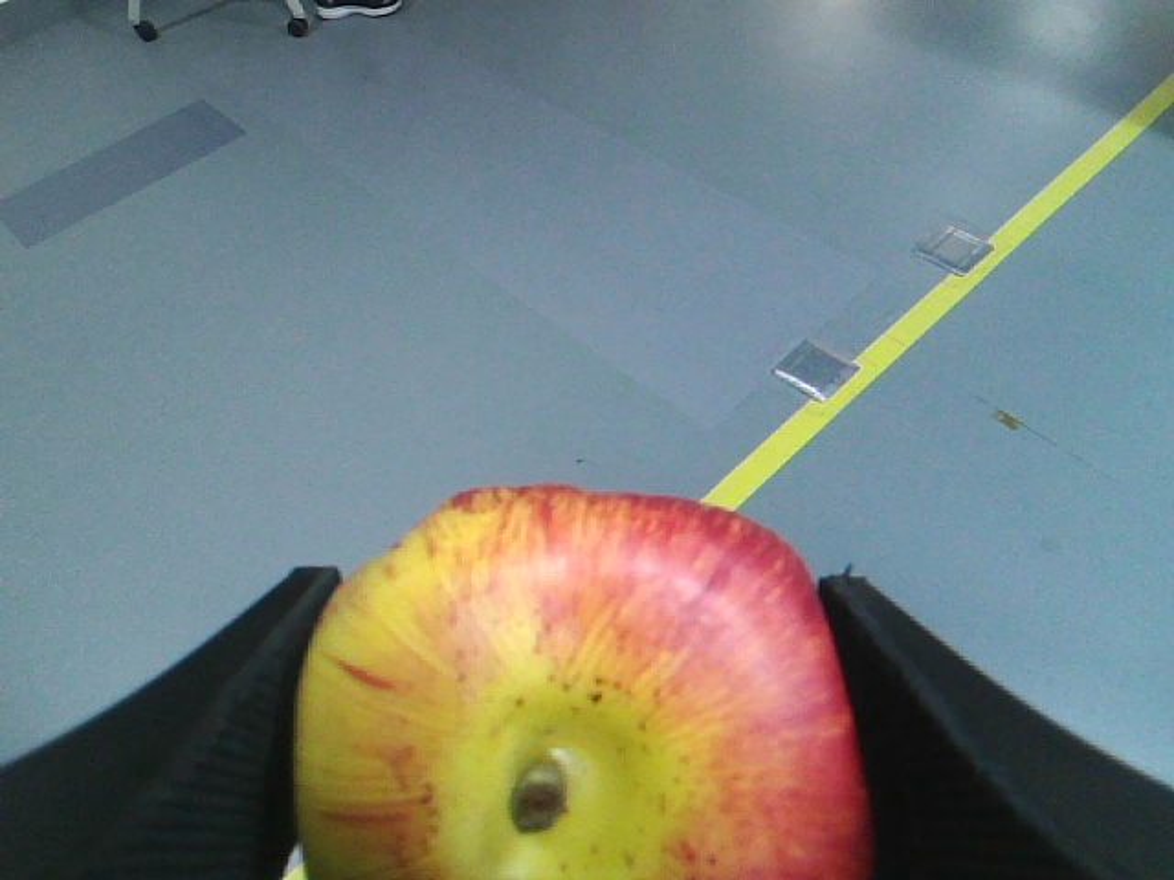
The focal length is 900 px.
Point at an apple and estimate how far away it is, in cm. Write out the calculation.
Position in the image: (573, 682)
Endpoints: (301, 682), (842, 682)
Apparent span = 842 - 301 = 541 px
Real span ~ 6.0 cm
Depth = focal length * real span / apparent span = 900 * 6.0 / 541 = 10.0 cm
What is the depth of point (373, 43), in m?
2.567
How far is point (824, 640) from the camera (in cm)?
10.5
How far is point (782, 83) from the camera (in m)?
2.256
